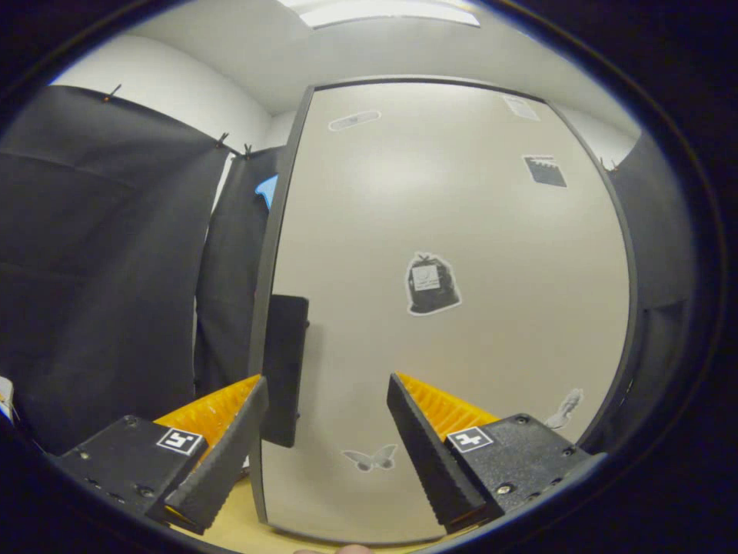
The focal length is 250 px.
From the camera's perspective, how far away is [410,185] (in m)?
0.207

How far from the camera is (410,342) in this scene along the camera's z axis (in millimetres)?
183

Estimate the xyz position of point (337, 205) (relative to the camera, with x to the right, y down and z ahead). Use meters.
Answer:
(-0.028, -0.076, 0.219)

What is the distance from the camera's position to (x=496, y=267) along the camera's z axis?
179 mm

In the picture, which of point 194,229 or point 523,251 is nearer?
point 523,251

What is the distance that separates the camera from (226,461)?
0.175ft

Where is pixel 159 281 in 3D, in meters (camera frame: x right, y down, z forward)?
(-0.749, 0.012, 0.657)

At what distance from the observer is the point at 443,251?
19.1 cm

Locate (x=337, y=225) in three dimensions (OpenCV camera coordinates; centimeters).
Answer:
(-2.7, -5.3, 21.4)

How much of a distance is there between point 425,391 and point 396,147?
0.238m

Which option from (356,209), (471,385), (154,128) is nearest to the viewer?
(471,385)

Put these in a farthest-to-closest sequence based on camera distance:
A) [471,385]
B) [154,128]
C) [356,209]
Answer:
[154,128] → [356,209] → [471,385]

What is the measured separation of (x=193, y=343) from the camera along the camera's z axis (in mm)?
790

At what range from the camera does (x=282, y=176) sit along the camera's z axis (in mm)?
240

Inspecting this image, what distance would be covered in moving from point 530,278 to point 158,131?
4.211 ft

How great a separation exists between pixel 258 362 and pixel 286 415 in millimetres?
53

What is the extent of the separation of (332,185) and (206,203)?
99.1cm

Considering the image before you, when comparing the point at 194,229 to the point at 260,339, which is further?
the point at 194,229

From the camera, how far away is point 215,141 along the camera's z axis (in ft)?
2.958

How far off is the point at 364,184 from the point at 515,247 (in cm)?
14.8

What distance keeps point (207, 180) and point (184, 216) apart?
0.258 meters

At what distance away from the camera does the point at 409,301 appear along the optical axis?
190 mm

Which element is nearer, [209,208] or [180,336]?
[180,336]
